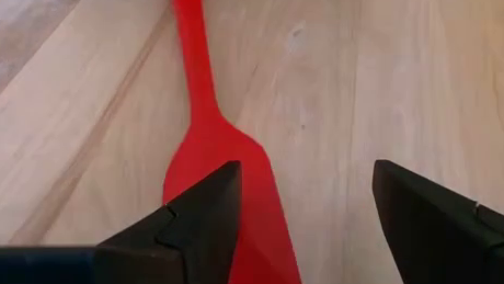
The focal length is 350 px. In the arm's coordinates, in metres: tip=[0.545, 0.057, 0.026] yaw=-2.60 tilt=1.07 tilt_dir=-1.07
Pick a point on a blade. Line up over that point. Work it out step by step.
Blade: pixel (258, 227)
Going straight down, the gripper lands at: (297, 200)
Offset right in the picture ≈ -0.013 m
Offset up in the picture ≈ -0.011 m
Picture right, in the arm's axes = (cos(yaw), sin(yaw)) = (cos(-2.60), sin(-2.60)) = (-0.857, -0.516)
Picture up, in the arm's axes = (-sin(yaw), cos(yaw)) = (0.516, -0.857)
Move = offset right × picture right + offset up × picture up = -0.013 × (-0.857, -0.516) + (-0.011) × (0.516, -0.857) = (0.005, 0.016) m
Target = tip + move = (0.545, 0.057) + (0.005, 0.016) = (0.550, 0.073) m
Distance to move = √(0.005² + 0.016²) = 0.017 m
Lined up before the move (within 0.02 m)? 0.017 < 0.02, so yes
